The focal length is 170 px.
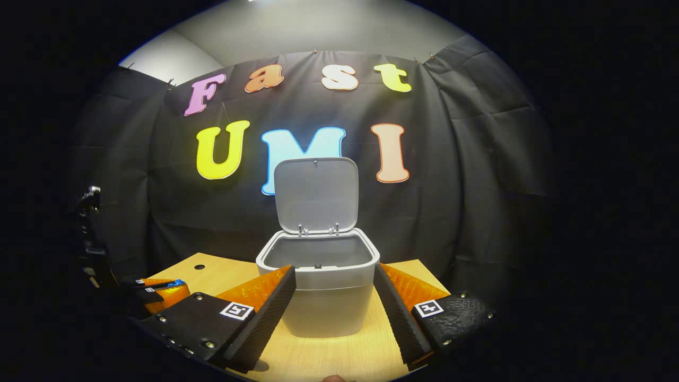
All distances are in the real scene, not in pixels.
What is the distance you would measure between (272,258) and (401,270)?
57.7 cm

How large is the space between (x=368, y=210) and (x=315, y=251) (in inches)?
14.27

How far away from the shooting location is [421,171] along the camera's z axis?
0.715 metres

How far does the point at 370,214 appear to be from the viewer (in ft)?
2.305

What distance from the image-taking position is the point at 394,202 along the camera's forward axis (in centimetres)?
71.2

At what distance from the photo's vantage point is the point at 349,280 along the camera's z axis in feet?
0.698

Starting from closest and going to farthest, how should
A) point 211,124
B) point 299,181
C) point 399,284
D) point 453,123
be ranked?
point 399,284 < point 299,181 < point 211,124 < point 453,123

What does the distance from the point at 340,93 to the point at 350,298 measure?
87.0 cm

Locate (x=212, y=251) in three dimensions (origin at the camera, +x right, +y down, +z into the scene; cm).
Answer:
(-61.3, 31.7, 62.2)

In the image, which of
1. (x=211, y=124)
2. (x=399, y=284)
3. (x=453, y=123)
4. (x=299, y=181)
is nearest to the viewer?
(x=399, y=284)

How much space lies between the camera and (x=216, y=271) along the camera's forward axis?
48.3 centimetres

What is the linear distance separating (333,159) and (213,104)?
0.803 meters

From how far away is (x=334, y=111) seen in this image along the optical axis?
677 mm

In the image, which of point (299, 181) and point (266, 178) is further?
point (266, 178)

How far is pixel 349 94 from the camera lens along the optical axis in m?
0.680

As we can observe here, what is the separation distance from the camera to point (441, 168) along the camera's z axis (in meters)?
0.709

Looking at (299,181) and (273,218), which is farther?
(273,218)

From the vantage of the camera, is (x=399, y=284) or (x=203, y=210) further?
(x=203, y=210)

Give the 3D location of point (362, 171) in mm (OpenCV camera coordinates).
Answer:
(105, -113, 692)

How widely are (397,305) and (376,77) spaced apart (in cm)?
101.2

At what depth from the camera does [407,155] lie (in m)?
0.706

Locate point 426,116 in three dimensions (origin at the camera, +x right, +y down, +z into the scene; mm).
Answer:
(467, -459, 701)

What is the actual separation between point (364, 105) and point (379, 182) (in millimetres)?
413
